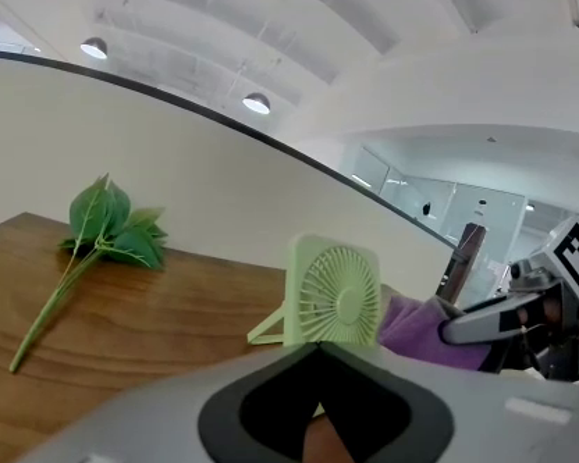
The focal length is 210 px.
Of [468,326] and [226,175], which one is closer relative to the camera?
[468,326]

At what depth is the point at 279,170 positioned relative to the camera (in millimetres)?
439

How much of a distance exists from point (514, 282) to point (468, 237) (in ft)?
5.14

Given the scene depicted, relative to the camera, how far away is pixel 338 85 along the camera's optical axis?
11.498 feet

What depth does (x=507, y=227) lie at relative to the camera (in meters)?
2.11

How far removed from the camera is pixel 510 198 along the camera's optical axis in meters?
2.14

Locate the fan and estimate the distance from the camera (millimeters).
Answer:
(333, 291), 181 millimeters

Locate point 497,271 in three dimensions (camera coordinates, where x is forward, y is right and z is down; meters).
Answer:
(2.103, 2.941, 0.557)

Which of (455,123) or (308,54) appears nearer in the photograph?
(455,123)

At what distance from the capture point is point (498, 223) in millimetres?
2223

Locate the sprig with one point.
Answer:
[91,244]

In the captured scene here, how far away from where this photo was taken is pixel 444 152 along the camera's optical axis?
10.031ft

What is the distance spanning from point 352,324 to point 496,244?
3563 mm

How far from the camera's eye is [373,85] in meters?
2.69

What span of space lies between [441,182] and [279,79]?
3.86m

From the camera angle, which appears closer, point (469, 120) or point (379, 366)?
point (379, 366)

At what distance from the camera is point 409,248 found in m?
0.72

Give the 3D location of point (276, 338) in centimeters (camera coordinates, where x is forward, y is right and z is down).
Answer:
(24.4, -1.9, 13.3)

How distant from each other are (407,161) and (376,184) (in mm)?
775
